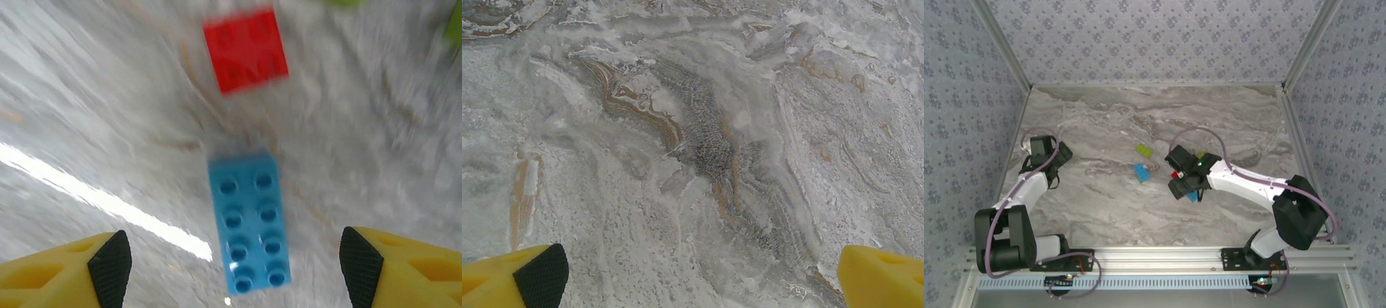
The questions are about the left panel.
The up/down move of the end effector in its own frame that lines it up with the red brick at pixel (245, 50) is 4.8 cm up.
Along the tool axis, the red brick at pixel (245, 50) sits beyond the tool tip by 6.2 cm.
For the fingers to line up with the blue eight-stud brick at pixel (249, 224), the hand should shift 0.8 cm to the right.
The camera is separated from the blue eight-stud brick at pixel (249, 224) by 14.2 cm.
